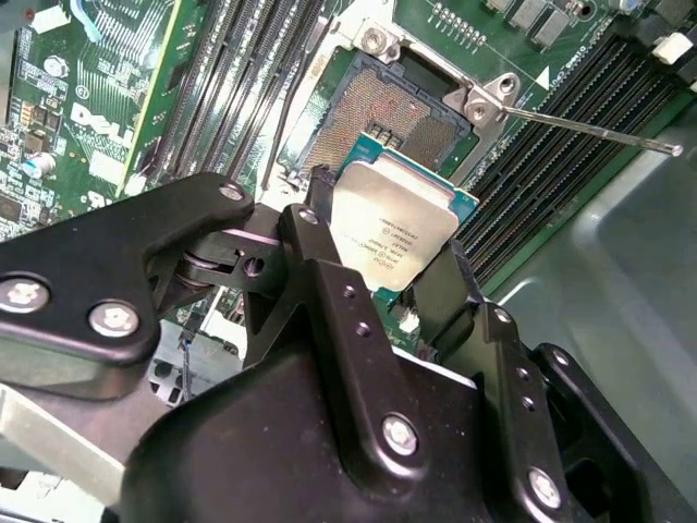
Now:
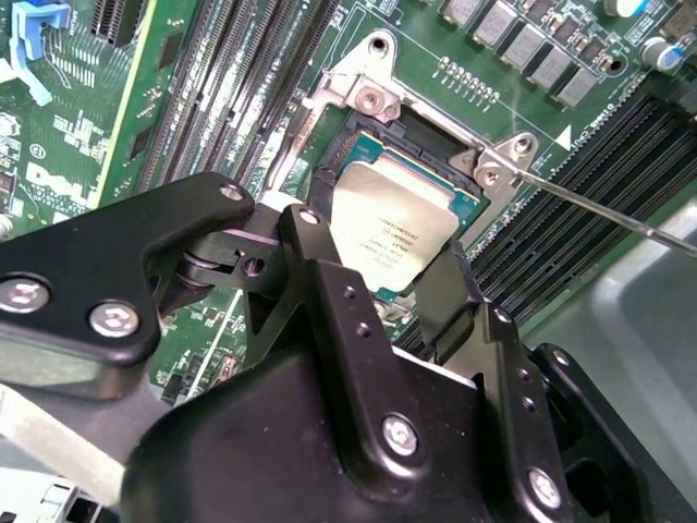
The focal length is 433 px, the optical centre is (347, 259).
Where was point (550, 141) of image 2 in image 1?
[531, 81]
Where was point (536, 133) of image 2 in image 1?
[518, 73]
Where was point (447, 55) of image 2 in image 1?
[440, 1]
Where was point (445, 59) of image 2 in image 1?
[439, 5]
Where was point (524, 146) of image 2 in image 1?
[508, 86]
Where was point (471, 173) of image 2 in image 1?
[461, 110]
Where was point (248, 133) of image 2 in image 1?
[268, 73]
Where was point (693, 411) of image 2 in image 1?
[652, 308]
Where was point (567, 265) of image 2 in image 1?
[549, 198]
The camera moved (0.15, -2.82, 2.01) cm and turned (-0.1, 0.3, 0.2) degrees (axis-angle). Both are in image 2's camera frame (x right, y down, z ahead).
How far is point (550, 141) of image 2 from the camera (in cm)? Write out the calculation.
Same point in image 1: (531, 81)
Lens distortion: small
With the camera's turn undone = (531, 81) rotated by (0.1, -0.3, -0.2) degrees = (528, 80)
Shift in y = 80 − 141 = -61 px
Pixels from centre = 80 − 259 = -179 px
Depth = (focal length × move down − pixels from centre × move ahead) ÷ shift = (433 × (-2.82) − (-179) × 2.01) ÷ (-61) = (-1221.06 − (-359.79)) ÷ (-61) = -861.27 ÷ (-61) = 14.1 cm
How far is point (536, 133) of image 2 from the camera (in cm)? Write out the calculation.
Same point in image 1: (518, 73)
Lens distortion: small
With the camera's turn undone = (518, 73) rotated by (0.1, -0.3, -0.2) degrees = (515, 72)
Shift in y = 72 − 133 = -61 px
Pixels from centre = 72 − 259 = -187 px
Depth = (focal length × move down − pixels from centre × move ahead) ÷ shift = (433 × (-2.82) − (-187) × 2.01) ÷ (-61) = (-1221.06 − (-375.87)) ÷ (-61) = -845.19 ÷ (-61) = 13.9 cm
